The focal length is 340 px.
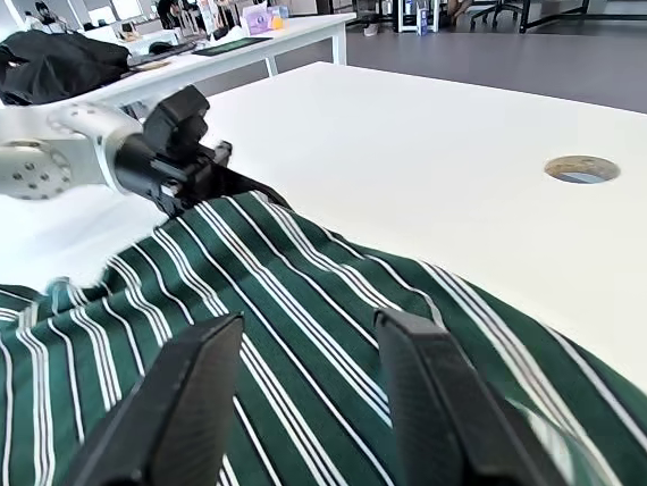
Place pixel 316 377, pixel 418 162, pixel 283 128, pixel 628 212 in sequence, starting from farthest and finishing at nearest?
pixel 283 128
pixel 418 162
pixel 628 212
pixel 316 377

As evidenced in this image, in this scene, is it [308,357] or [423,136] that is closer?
[308,357]

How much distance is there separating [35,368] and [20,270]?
0.573ft

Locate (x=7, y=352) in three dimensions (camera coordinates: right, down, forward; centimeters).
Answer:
(-22.2, 7.6, 23.2)

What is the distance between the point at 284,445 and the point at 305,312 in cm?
7.9

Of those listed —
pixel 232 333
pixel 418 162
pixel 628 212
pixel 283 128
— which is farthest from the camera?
pixel 283 128

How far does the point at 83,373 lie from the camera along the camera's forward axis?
0.211 m

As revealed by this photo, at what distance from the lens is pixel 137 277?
26.7 centimetres

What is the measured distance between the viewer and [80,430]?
0.597 ft

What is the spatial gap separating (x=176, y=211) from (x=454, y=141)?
0.297 m

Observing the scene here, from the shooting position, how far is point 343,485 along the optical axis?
140 mm

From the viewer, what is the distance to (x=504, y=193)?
30.3 centimetres

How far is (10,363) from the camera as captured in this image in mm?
224

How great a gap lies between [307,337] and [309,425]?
0.052 meters

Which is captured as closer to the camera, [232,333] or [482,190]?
[232,333]

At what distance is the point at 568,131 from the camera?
36.1cm

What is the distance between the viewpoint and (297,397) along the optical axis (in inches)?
6.87

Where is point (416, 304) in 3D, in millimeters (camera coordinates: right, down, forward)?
(55, 37, 201)

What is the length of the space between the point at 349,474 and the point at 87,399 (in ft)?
0.528

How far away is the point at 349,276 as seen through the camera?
0.231 metres

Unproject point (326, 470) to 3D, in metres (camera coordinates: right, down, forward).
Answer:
(0.001, 0.102, 0.146)

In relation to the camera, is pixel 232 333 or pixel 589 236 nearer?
pixel 232 333

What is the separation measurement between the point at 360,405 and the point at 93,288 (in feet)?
0.761
